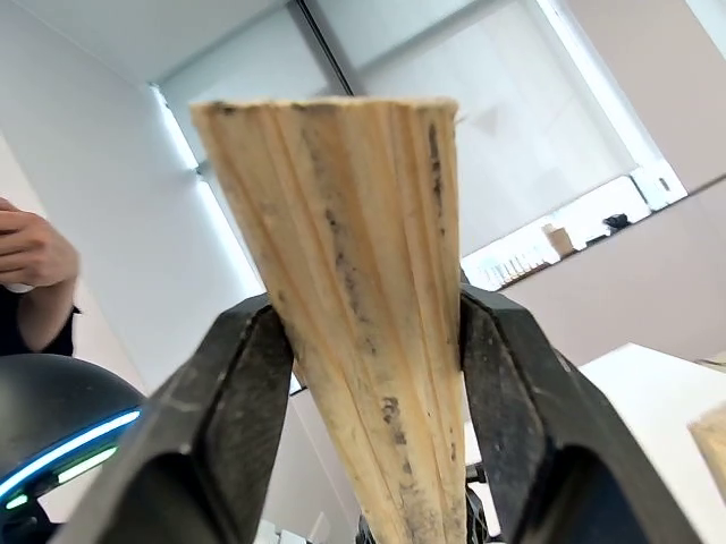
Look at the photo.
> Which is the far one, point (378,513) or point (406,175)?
Point (378,513) is deeper.
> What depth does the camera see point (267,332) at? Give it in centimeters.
Roughly 7.3 centimetres from the viewpoint.
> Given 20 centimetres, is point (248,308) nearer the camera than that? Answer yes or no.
Yes
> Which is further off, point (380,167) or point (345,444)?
I think point (345,444).
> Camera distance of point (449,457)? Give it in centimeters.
I'd say 9.6 centimetres.
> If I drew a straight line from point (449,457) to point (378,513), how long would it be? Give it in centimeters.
About 3.1 centimetres, straight-line.
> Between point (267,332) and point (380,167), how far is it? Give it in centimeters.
Somewhere around 4.1 centimetres.
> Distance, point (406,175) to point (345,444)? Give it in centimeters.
It's about 7.0 centimetres.
